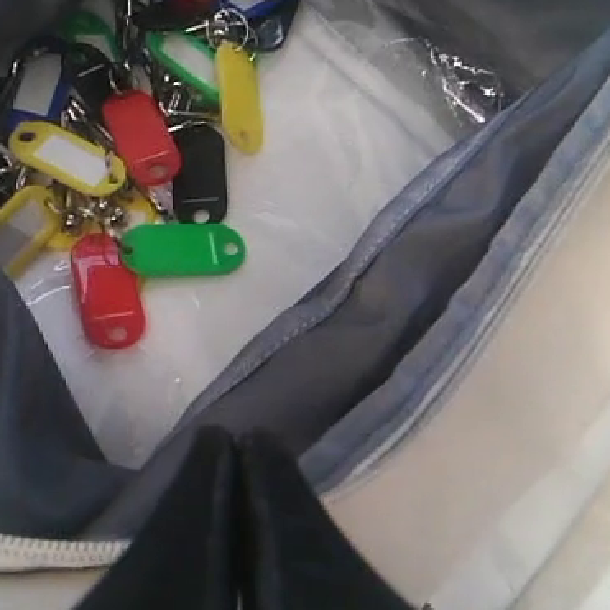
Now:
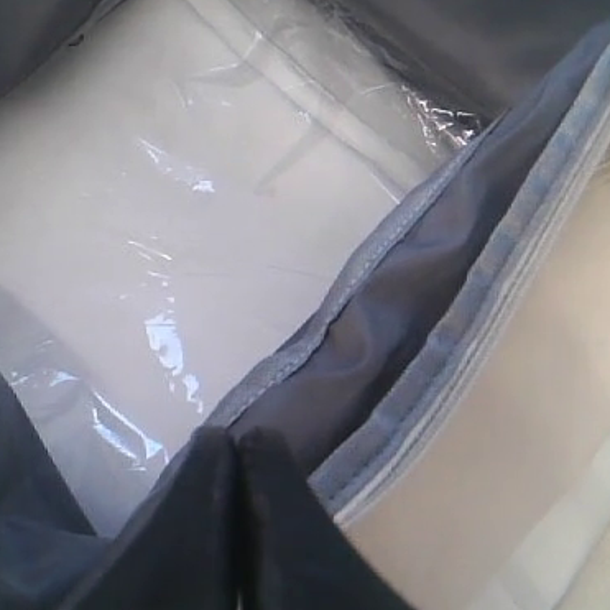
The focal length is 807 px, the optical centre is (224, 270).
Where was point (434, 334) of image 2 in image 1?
[456, 299]
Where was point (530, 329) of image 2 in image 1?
[539, 303]
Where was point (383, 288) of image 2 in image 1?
[409, 250]
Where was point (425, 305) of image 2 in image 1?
[447, 269]
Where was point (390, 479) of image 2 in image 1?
[409, 432]
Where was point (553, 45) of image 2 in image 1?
[582, 25]
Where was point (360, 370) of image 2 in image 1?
[383, 328]
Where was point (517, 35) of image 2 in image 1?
[547, 12]
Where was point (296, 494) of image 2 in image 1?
on the gripper
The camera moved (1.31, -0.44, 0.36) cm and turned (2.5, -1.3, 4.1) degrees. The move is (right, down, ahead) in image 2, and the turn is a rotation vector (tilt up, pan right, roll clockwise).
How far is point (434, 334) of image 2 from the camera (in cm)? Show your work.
In image 1: (456, 299)
Lens distortion: small
With the camera's turn undone = (456, 299) rotated by (-2.5, 1.3, -4.1) degrees = (479, 317)
Disparity in x = 479 - 434 = 45 px
Pixels from centre = 479 - 224 = 255 px
Depth = (focal length × move right - pixels from centre × move ahead) / disparity = (807 × 1.31 - 255 × 0.36) / 45 = (1057.17 - 91.8) / 45 = 965.37 / 45 = 21.5 cm
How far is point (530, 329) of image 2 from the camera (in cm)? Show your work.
In image 1: (539, 303)
Lens distortion: small
With the camera's turn undone = (539, 303) rotated by (-2.5, 1.3, -4.1) degrees = (564, 315)
Disparity in x = 564 - 530 = 34 px
Pixels from centre = 564 - 224 = 340 px
Depth = (focal length × move right - pixels from centre × move ahead) / disparity = (807 × 1.31 - 340 × 0.36) / 34 = (1057.17 - 122.4) / 34 = 934.77 / 34 = 27.5 cm
